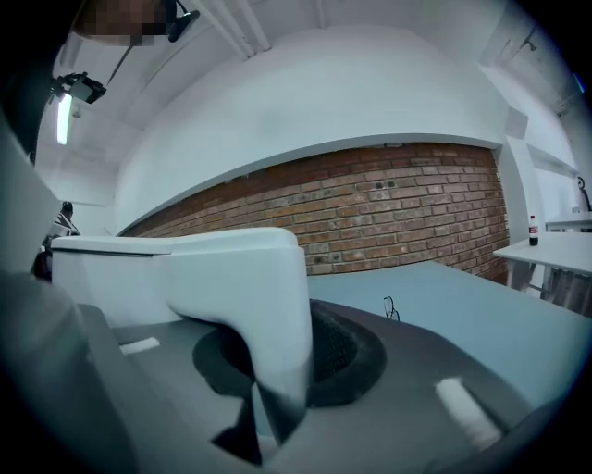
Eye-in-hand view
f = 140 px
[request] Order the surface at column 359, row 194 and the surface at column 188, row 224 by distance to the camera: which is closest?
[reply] The surface at column 359, row 194
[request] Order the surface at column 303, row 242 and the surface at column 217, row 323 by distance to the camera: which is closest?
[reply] The surface at column 217, row 323
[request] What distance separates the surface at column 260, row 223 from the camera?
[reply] 0.842 meters
